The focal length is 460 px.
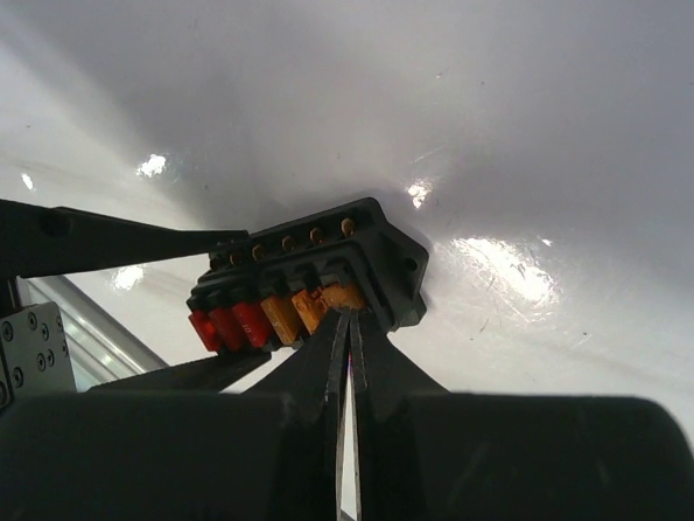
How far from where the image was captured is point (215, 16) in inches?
6.36

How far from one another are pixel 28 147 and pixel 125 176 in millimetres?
80

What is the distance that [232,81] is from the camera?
0.172 meters

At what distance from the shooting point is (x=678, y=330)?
13.7cm

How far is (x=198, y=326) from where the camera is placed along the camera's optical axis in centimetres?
19.7

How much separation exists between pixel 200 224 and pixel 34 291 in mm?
227

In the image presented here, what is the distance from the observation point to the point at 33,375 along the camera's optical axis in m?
0.152

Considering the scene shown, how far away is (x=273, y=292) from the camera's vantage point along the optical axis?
170mm

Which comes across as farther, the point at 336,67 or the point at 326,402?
the point at 336,67

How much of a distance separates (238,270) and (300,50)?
0.289 feet

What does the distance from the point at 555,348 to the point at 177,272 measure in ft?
0.633

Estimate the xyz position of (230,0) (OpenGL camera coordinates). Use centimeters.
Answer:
(-4.0, 8.8, -15.6)

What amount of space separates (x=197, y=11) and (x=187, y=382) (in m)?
0.136

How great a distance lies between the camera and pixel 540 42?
11.8cm

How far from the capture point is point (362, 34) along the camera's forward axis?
0.458 feet

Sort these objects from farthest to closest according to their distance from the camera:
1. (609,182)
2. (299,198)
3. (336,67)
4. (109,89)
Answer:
(109,89), (299,198), (336,67), (609,182)

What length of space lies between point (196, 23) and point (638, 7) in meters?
0.141

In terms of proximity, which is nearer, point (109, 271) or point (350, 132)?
point (350, 132)

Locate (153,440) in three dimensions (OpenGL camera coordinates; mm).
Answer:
(-13, -12, -31)

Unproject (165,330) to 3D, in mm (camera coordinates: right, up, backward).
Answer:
(-116, -44, -294)

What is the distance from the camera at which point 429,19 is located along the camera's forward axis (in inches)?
5.03

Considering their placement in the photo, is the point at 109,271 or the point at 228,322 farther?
the point at 109,271

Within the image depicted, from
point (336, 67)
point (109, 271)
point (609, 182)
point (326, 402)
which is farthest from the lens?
point (109, 271)
